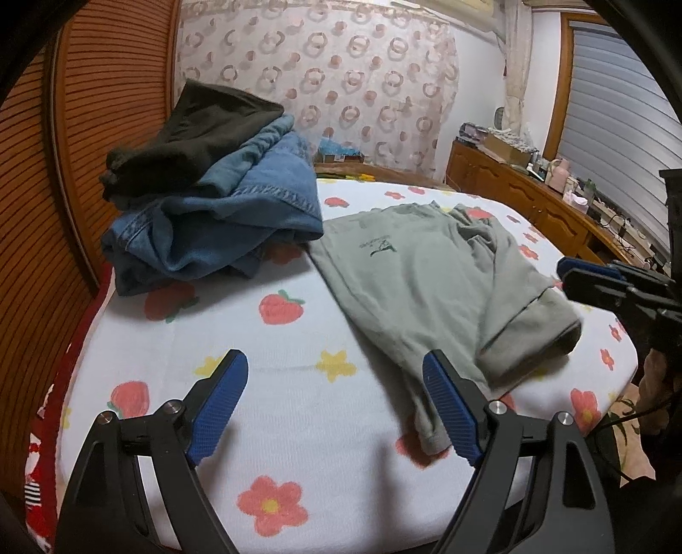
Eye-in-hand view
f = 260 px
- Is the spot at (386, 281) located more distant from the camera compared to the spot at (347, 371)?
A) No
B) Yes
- B) Yes
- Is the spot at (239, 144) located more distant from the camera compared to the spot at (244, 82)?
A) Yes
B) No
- B) No
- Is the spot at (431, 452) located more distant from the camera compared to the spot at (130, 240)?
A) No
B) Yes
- A) No
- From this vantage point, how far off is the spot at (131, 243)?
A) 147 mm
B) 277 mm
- A) 147 mm
